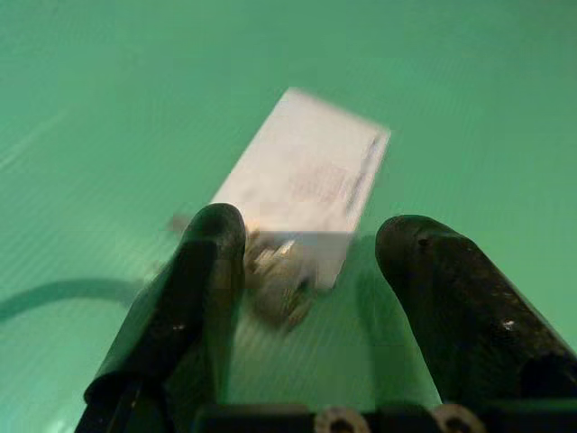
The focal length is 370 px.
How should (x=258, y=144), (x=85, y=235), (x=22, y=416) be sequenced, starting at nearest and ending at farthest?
(x=22, y=416)
(x=85, y=235)
(x=258, y=144)

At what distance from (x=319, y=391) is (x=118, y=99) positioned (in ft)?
0.424

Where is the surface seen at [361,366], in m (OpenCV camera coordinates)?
(0.021, 0.044, 0.105)

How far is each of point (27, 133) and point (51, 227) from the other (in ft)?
0.139

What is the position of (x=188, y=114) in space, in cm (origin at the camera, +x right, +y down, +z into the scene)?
(-4.0, -3.9, 14.6)

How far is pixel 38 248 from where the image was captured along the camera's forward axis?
109 millimetres

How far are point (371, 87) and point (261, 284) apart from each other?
0.114 m

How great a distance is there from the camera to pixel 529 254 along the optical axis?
14.0 cm

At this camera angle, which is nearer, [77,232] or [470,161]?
[77,232]

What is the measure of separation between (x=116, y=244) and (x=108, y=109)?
0.059 metres

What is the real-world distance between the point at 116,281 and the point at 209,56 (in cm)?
11.0

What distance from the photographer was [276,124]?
14.9cm

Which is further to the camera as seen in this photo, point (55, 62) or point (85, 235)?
point (55, 62)

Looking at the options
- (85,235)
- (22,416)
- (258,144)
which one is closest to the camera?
(22,416)

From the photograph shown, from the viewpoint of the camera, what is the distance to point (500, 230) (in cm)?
14.4

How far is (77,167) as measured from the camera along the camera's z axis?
126mm

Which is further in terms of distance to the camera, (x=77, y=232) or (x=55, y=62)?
(x=55, y=62)

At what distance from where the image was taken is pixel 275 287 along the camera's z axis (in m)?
0.109

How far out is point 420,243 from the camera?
0.266 ft

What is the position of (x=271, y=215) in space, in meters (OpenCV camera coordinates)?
(-0.006, 0.001, 0.124)

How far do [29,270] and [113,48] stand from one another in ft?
0.342

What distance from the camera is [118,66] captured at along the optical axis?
155 millimetres

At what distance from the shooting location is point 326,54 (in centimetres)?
18.3
